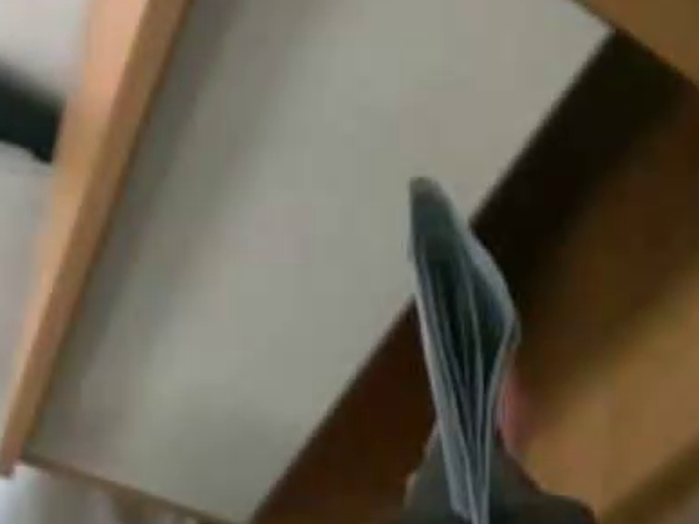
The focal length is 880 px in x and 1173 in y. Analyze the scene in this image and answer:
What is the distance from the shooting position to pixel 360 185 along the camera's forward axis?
15.81 inches

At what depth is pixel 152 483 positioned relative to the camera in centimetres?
56.1

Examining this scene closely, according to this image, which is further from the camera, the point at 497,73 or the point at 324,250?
the point at 324,250

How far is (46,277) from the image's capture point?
0.470m

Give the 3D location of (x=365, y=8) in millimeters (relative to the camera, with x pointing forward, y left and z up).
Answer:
(347, -7, 72)

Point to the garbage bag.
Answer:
(461, 326)

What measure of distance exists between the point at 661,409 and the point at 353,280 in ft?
0.803

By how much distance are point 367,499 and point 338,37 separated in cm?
36.7

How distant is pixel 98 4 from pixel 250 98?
0.332m

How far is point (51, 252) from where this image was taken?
501mm

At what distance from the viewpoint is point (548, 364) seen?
2.225ft

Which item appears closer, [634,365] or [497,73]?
[497,73]

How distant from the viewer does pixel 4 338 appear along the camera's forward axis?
0.659 metres

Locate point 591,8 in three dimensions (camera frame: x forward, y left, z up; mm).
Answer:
(344, -94, 73)

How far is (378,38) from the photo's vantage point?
0.354 m

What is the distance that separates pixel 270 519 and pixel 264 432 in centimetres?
10.1

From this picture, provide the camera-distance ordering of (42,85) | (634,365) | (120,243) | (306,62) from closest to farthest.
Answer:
(306,62), (120,243), (634,365), (42,85)

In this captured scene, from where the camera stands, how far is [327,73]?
36.4 centimetres
